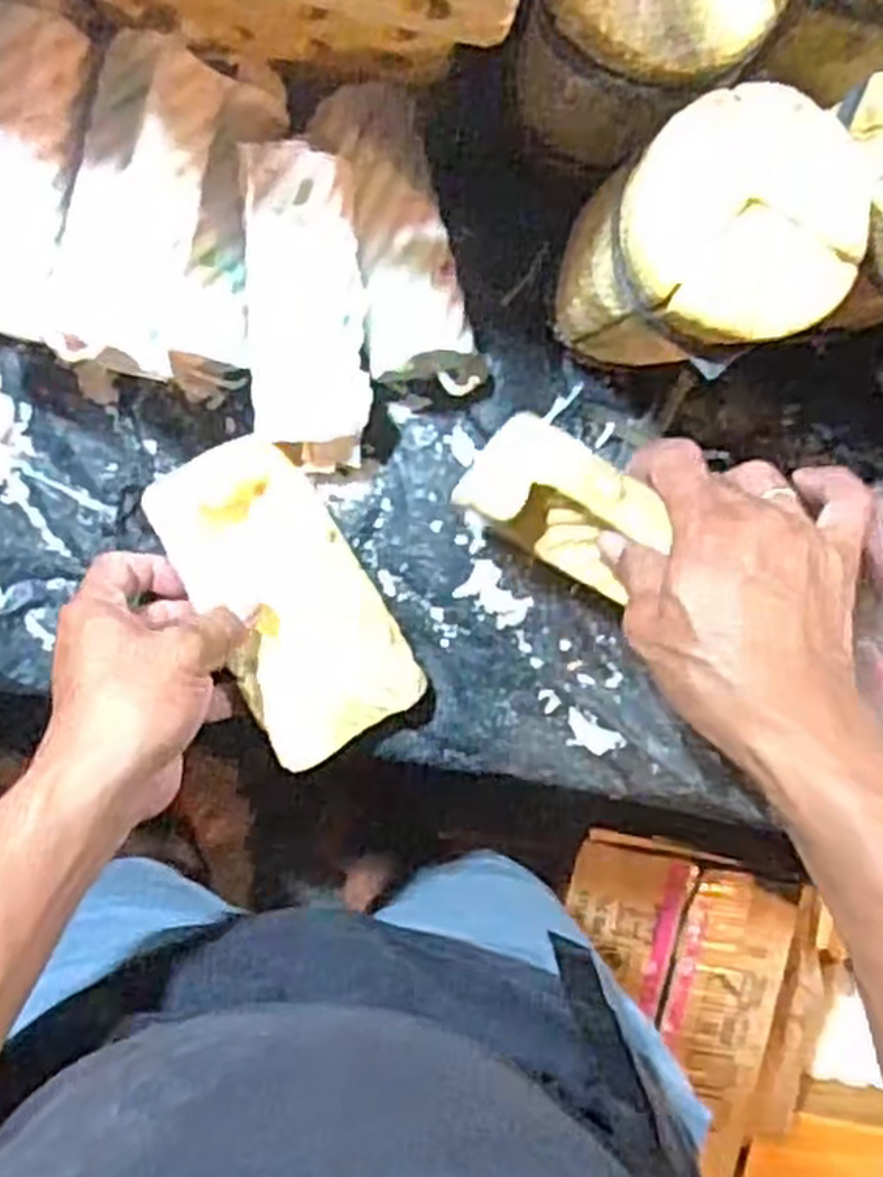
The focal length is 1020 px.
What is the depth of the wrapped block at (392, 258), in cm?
50.6
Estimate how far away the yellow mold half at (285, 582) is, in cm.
51.8
